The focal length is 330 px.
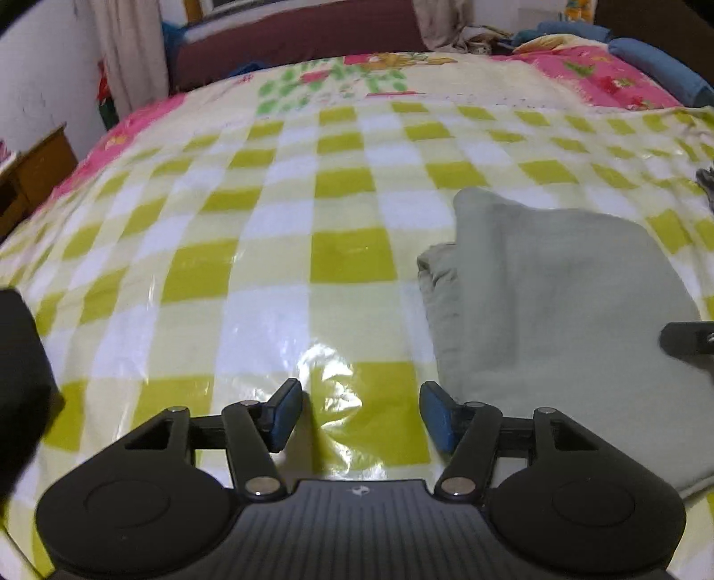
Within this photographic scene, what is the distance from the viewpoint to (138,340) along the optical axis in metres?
0.194

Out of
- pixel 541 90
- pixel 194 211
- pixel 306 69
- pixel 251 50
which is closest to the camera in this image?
pixel 194 211

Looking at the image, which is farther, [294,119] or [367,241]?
[294,119]

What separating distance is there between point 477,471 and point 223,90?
1.082 m

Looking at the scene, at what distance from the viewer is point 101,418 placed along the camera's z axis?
0.159m

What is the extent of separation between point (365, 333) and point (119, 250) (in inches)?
10.75

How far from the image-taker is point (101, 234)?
0.986 ft

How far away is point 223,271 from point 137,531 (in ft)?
0.666

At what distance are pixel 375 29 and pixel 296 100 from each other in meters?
1.575

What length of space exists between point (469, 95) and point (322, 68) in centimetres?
51.9

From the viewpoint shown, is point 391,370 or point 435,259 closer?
point 391,370

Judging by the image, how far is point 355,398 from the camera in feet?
0.521

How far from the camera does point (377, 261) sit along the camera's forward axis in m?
0.221

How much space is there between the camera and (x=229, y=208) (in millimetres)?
286

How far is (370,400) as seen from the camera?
158 mm

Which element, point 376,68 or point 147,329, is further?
point 376,68

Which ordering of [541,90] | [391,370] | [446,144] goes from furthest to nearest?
[541,90]
[446,144]
[391,370]

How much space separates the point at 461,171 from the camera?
30.6 centimetres

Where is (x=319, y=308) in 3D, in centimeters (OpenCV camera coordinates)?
(-2.4, -0.1, 19.5)

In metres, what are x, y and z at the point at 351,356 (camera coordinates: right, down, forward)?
(-0.005, 0.024, 0.173)

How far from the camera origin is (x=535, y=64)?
2.122 feet

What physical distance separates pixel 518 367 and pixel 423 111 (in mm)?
433

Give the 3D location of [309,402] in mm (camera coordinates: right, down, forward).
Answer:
(-25, 46, 159)
